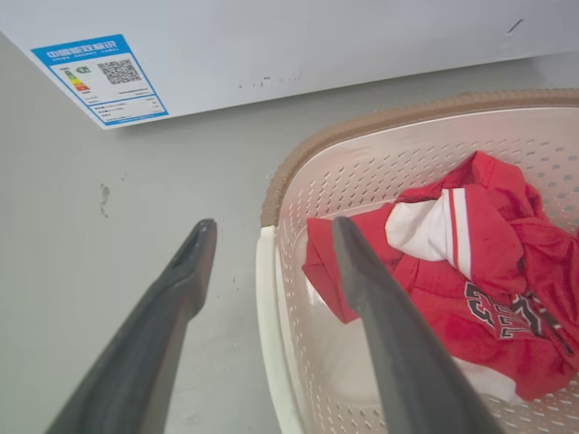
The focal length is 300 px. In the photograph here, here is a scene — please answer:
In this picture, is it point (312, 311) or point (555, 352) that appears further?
point (312, 311)

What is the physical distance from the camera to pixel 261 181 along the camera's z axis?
34.7cm

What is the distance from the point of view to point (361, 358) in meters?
0.293

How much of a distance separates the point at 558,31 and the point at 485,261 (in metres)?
0.275

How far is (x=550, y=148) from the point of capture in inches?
9.58

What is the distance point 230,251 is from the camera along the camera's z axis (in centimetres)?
32.9

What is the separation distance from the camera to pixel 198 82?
0.289 metres

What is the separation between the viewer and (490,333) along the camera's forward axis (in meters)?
0.240

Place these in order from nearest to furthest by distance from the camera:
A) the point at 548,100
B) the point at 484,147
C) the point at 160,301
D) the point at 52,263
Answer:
the point at 160,301, the point at 548,100, the point at 484,147, the point at 52,263

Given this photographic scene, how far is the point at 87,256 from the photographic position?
328 millimetres

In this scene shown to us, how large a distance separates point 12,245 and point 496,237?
50.7 cm

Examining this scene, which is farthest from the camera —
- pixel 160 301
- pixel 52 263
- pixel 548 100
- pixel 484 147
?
pixel 52 263

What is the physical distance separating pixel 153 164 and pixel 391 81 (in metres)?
0.316

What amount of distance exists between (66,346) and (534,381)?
1.419ft

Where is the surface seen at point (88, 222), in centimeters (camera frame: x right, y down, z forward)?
(-23.6, 0.7, 33.8)

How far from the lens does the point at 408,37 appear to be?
281mm

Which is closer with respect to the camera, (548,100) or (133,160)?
(548,100)

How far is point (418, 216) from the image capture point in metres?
0.280

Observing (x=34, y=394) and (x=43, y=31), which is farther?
(x=34, y=394)

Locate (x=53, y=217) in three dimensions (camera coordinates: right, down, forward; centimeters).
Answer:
(-28.2, 0.1, 33.9)

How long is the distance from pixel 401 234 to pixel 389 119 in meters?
0.126

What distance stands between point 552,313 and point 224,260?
295 mm

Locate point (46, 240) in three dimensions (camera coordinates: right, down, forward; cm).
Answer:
(-28.5, 2.8, 33.3)
